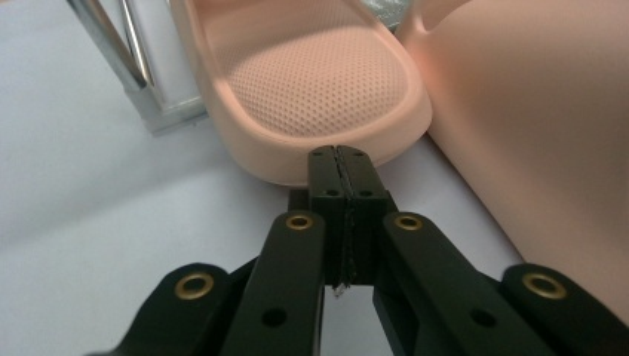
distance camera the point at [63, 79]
201 mm

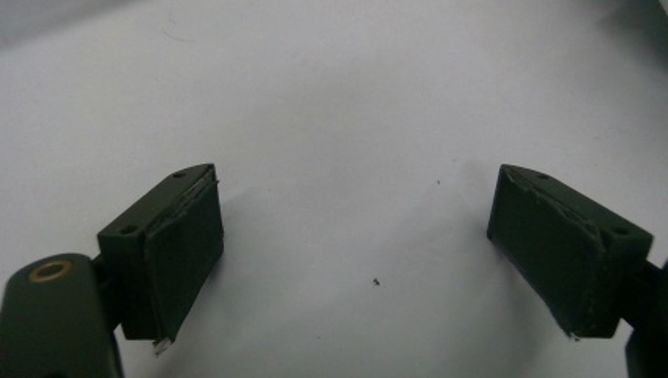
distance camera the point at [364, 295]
97 mm

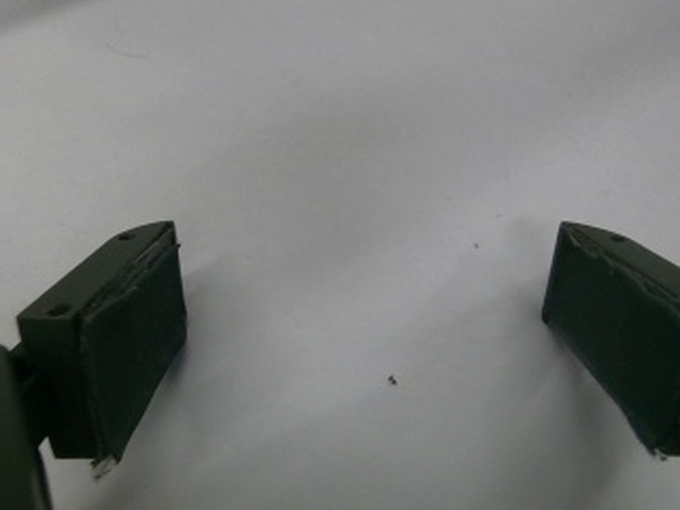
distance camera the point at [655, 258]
78 mm

